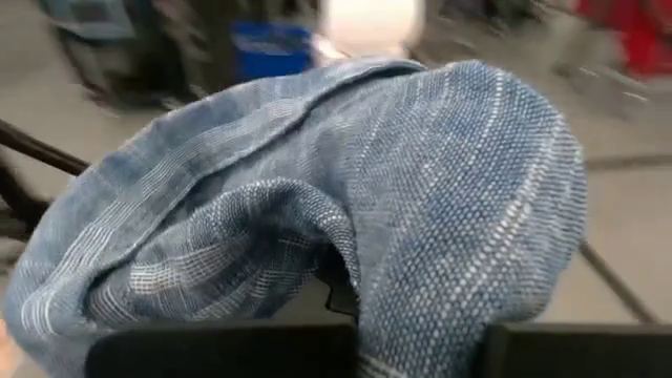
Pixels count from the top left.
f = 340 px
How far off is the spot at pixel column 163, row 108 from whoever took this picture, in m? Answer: 2.43 metres
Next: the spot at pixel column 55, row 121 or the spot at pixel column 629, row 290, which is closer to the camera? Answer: the spot at pixel column 629, row 290
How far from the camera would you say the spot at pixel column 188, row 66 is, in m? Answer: 2.26 metres
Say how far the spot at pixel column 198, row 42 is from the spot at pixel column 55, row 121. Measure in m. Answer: 1.18 metres
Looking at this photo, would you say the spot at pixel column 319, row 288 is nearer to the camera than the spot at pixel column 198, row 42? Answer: yes
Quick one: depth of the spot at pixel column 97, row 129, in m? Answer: 2.23 metres
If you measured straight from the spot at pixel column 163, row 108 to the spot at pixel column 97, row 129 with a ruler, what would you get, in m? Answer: 0.43 metres
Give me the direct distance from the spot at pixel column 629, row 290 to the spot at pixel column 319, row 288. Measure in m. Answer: 1.79 metres
